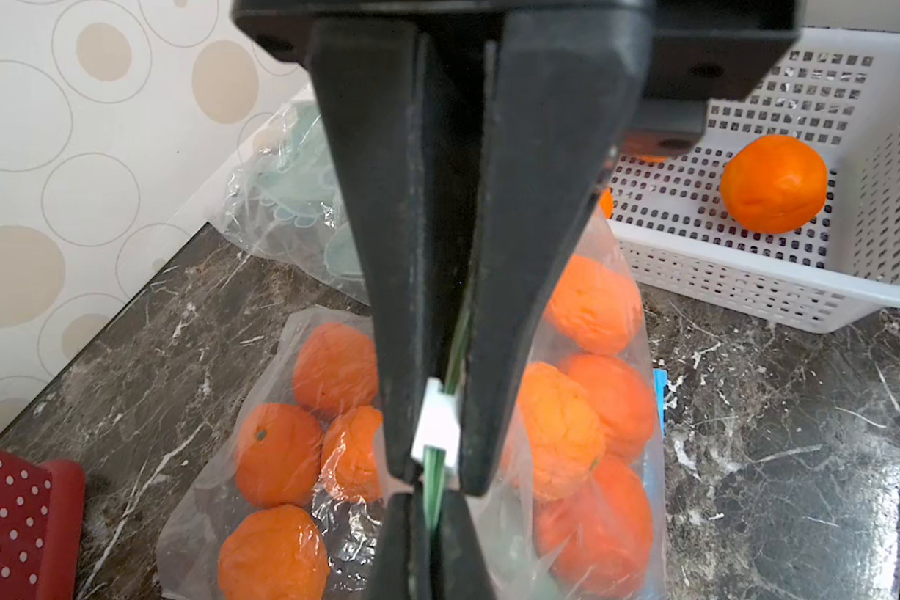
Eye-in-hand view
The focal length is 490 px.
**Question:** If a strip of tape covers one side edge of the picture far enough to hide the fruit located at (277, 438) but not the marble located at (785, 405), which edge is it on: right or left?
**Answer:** left

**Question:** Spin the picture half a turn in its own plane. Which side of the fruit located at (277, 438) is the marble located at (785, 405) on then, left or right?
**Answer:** left

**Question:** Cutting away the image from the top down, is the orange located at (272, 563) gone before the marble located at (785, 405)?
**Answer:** no

